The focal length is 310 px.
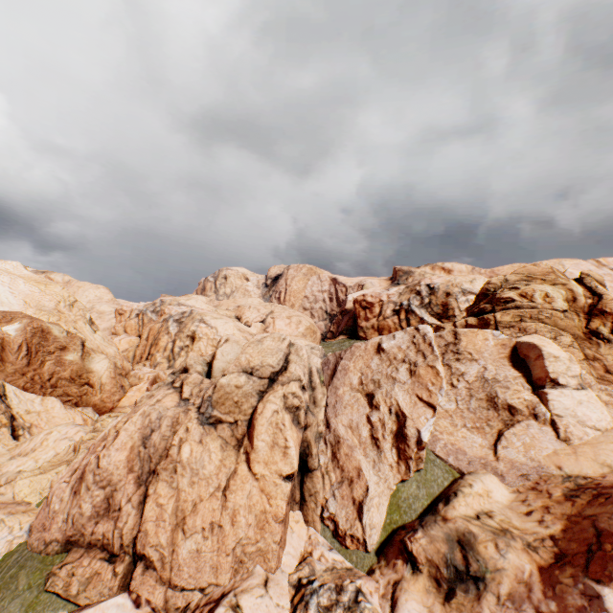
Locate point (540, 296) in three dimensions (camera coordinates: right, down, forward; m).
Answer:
(12.21, -0.52, 15.98)

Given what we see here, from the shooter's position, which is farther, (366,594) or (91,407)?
(91,407)

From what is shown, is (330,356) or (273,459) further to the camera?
(330,356)

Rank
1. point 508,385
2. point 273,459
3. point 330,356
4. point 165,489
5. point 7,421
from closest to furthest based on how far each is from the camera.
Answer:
point 273,459
point 165,489
point 508,385
point 330,356
point 7,421

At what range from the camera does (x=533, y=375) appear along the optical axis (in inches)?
511

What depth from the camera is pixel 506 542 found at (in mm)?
8391

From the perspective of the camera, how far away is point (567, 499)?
29.6 ft

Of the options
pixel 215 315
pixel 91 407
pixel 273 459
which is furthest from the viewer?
pixel 215 315

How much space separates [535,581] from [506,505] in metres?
2.82

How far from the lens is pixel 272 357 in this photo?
540 inches

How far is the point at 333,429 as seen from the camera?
43.1ft

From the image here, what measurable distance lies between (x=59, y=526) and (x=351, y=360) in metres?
13.9

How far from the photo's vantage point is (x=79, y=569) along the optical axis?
10945 mm

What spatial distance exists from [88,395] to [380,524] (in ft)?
125

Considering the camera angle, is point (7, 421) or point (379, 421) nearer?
point (379, 421)

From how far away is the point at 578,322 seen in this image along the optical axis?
613 inches

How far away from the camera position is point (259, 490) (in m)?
10.8

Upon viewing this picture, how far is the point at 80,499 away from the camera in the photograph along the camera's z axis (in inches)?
477

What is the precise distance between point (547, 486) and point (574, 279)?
12.3 metres

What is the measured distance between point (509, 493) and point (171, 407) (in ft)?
44.9

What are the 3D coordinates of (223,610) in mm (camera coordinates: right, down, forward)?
(-2306, 8465, 8531)

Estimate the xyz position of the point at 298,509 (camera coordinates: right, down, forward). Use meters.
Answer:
(-0.31, 7.83, 11.85)

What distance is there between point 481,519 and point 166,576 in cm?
1043
